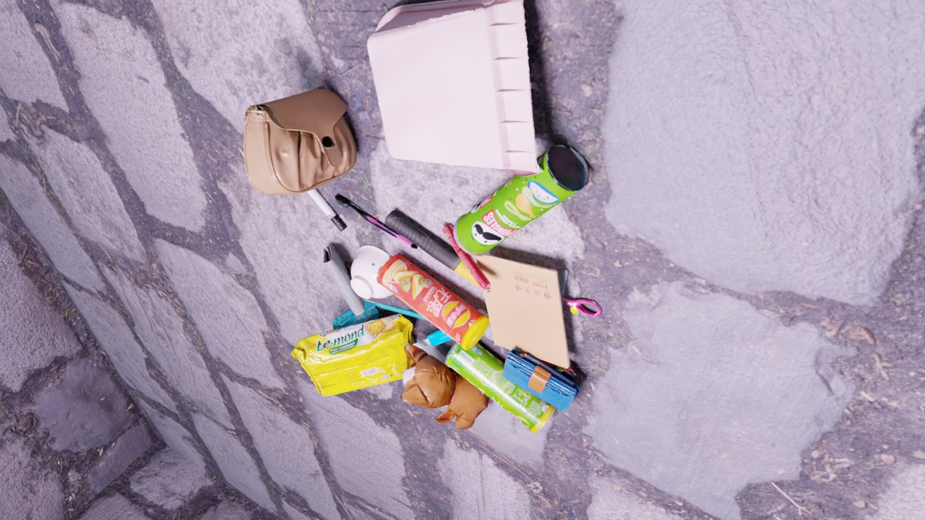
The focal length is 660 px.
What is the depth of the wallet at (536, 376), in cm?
115.1
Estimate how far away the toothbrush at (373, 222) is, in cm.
121.6
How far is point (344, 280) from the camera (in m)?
1.312
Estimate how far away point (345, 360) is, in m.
1.331
